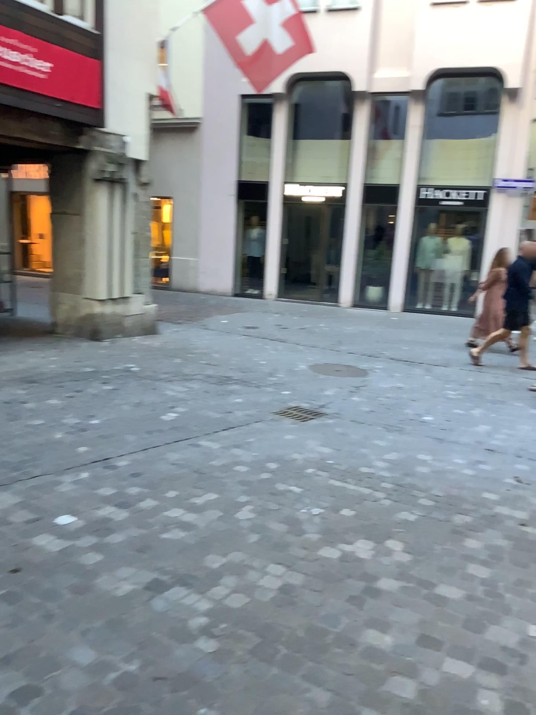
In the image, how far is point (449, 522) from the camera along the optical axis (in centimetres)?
320

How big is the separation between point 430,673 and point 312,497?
1459mm

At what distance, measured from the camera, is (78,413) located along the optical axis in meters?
4.59

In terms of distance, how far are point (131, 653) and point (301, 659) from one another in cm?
56

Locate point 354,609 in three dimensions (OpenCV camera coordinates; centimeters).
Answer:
(34, 100, 228)

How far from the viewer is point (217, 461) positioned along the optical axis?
384cm

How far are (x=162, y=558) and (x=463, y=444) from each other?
294 centimetres

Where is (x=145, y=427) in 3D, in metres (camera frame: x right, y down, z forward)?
(-0.91, 0.58, 4.41)

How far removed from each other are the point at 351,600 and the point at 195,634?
65 cm

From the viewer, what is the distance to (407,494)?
3.55 metres

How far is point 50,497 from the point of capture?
10.1ft

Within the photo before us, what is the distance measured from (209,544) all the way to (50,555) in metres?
0.68

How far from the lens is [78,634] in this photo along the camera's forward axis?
6.54 ft

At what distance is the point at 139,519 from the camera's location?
2896 millimetres

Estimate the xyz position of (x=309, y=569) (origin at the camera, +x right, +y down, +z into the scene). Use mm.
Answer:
(185, 946, 2549)

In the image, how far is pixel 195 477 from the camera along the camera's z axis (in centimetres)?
351

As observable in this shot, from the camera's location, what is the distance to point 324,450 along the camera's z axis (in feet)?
13.9
